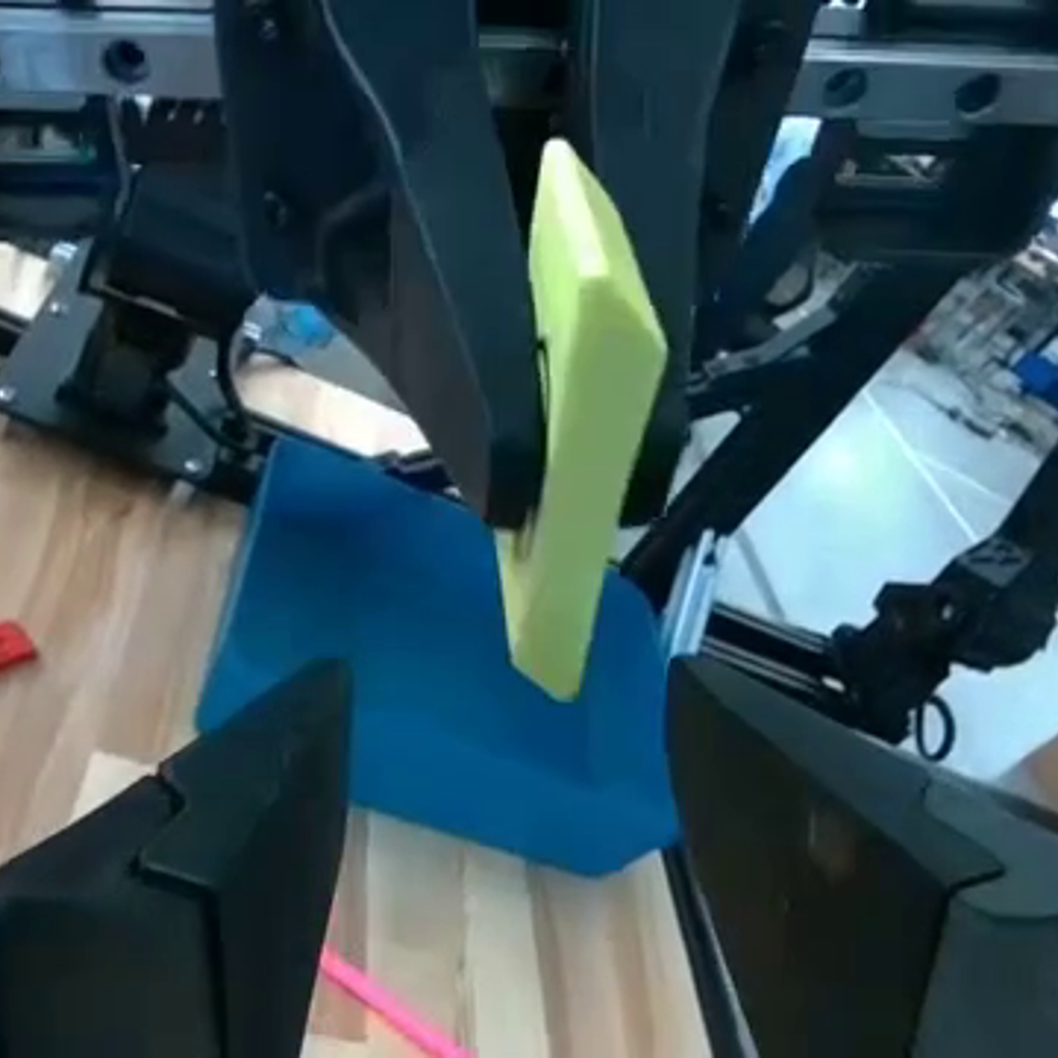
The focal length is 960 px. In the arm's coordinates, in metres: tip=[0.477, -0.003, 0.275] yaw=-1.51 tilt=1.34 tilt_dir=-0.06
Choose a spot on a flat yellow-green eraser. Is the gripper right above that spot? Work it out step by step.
Flat yellow-green eraser: pixel (574, 412)
Spot straight below the gripper: (526, 703)
Error right in the picture ≈ -0.015 m, ignoring height (the point only appears right of the landing spot because of the viewpoint)
Error up in the picture ≈ 0.001 m
Picture right, in the arm's axes = (cos(yaw), sin(yaw)) = (cos(-1.51), sin(-1.51)) = (0.061, -0.998)
Picture up, in the arm's axes = (-sin(yaw), cos(yaw)) = (0.998, 0.061)
Move = error right · picture right + error up · picture up = -0.015 · (0.061, -0.998) + 0.001 · (0.998, 0.061) = (0.000, 0.015) m
New position = tip + move = (0.477, -0.003) + (0.000, 0.015) = (0.477, 0.012) m
Length of the move = √(0.000² + 0.015²) = 0.015 m
Lined up (within 0.02 m)? 0.015 < 0.02, so yes
